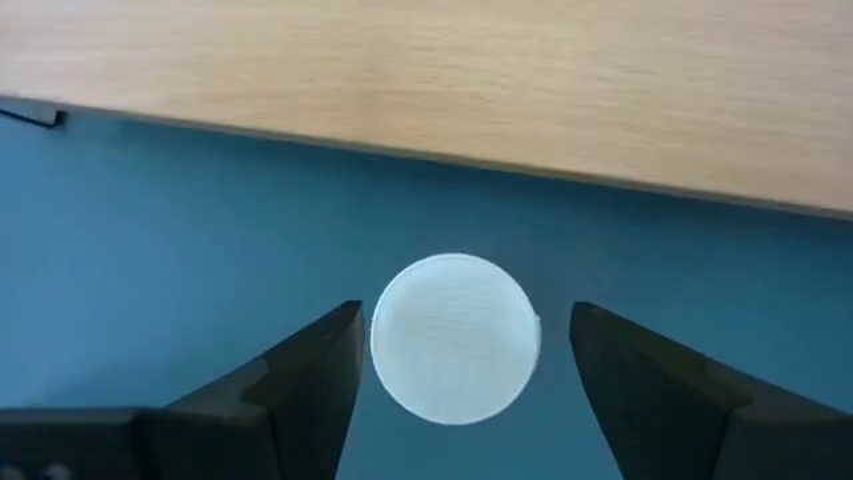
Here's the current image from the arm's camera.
distance gripper fingertips→the white cap? Reply in plain English.
Right now, the white cap is 0.011 meters from the gripper tips.
